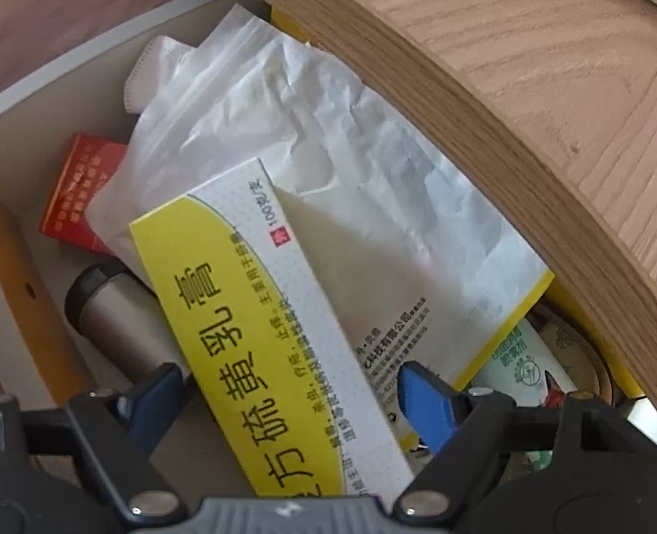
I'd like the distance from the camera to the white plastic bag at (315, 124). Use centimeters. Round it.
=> 19 centimeters
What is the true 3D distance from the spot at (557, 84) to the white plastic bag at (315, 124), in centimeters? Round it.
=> 11 centimeters
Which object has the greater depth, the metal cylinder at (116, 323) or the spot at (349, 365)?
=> The metal cylinder at (116, 323)
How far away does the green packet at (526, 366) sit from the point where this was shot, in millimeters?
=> 183 millimeters
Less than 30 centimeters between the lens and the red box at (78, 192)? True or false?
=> True
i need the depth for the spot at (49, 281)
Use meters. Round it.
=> 0.21 meters
